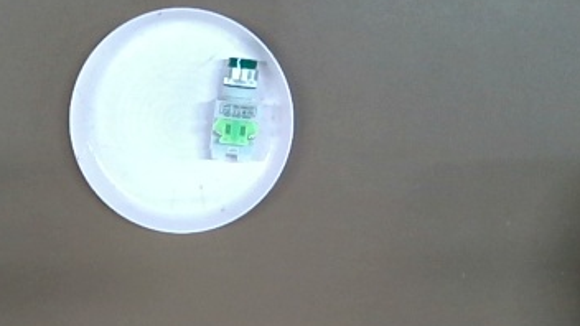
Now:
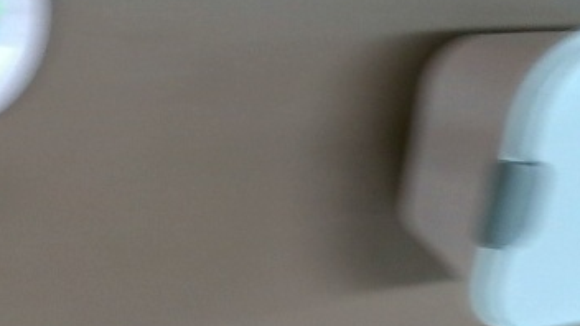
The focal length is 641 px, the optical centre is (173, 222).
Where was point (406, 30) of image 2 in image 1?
out of view
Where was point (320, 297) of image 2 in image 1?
out of view
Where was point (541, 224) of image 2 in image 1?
out of view
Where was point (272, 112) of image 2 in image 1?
[500, 227]
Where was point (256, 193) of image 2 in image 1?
[481, 304]
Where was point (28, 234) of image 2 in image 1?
[263, 324]
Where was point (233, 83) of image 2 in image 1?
[461, 198]
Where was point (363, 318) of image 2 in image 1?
out of view
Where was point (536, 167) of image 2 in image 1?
out of view
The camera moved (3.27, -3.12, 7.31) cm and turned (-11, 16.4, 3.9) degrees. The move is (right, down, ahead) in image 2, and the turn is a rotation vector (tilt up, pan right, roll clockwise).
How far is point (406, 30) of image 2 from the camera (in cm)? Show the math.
In image 1: out of view, so can't triangulate
Depth ~ 54.6 cm
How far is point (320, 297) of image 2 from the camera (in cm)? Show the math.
In image 1: out of view, so can't triangulate
Depth ~ 64.4 cm
